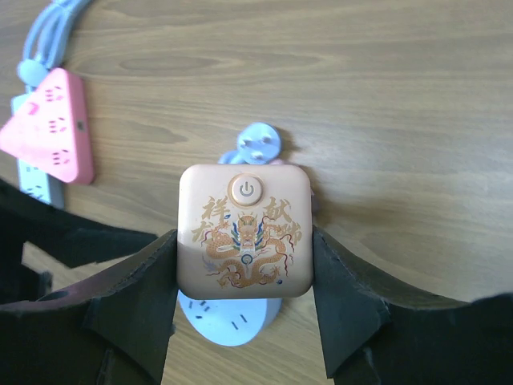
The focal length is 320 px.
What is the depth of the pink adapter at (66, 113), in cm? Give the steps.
Actual size ≈ 12.0 cm
Endpoints: (40, 167), (82, 84)
Size in the image = sqrt((82 - 40)^2 + (167 - 84)^2) = 93 px
Depth = focal length * actual size / size in the image = 320 * 12.0 / 93 = 41.3 cm
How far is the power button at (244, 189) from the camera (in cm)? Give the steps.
Actual size ≈ 1.2 cm
Endpoints: (231, 185), (260, 195)
Size in the image = sqrt((260 - 231)^2 + (195 - 185)^2) = 31 px
Depth = focal length * actual size / size in the image = 320 * 1.2 / 31 = 12.4 cm
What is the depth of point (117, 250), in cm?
25.2
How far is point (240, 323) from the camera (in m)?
0.261
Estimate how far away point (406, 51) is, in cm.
22.6
